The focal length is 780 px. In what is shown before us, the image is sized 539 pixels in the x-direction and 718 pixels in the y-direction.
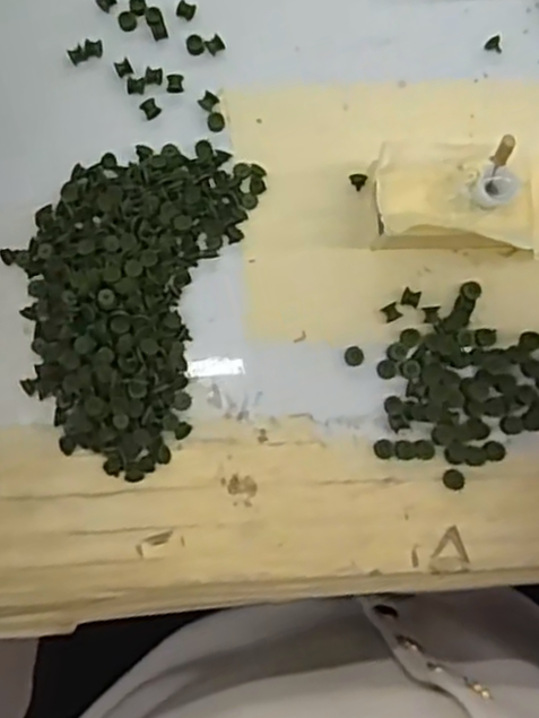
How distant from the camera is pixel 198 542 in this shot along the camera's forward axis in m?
0.317

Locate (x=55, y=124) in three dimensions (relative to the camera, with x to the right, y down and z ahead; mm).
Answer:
(-90, -98, 315)

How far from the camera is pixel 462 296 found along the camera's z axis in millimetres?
313

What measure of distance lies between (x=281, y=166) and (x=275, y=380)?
0.087 m

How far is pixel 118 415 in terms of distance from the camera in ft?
1.011

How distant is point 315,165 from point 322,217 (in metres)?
0.022

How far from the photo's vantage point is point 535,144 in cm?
28.8

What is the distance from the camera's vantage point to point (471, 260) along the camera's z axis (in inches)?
12.53

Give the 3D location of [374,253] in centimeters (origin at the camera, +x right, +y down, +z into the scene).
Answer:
(4.3, -4.3, 31.8)

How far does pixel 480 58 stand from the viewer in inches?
12.49

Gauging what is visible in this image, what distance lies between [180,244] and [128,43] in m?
0.090

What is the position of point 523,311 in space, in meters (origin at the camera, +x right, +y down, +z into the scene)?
(0.102, -0.020, 0.318)

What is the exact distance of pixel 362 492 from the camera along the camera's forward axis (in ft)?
1.043

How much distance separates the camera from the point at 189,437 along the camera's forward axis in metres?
0.317

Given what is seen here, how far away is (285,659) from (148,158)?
0.775ft

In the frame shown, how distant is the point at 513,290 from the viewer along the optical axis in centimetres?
31.8

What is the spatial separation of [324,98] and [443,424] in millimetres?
140

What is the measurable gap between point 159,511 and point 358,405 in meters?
0.086
